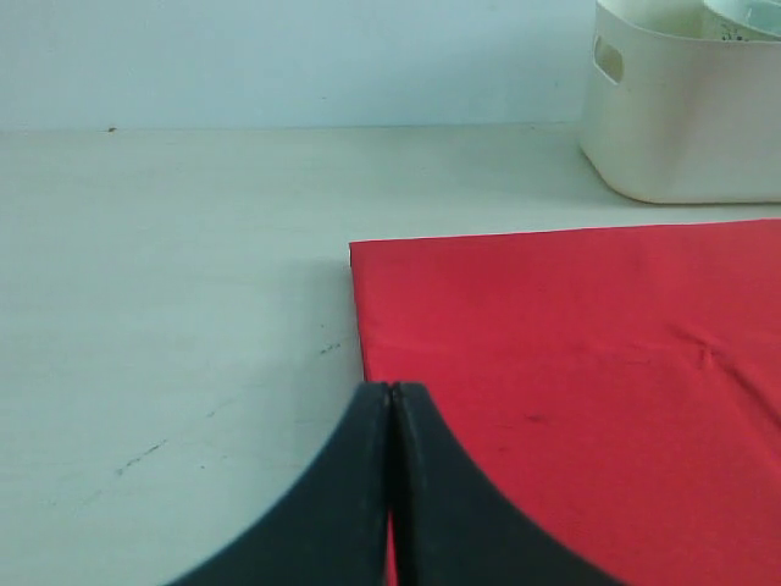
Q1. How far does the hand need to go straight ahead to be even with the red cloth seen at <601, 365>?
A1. About 20.1 centimeters, forward only.

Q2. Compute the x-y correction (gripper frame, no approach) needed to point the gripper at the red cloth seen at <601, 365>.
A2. Go 11.9 centimeters to the right and 10.2 centimeters down.

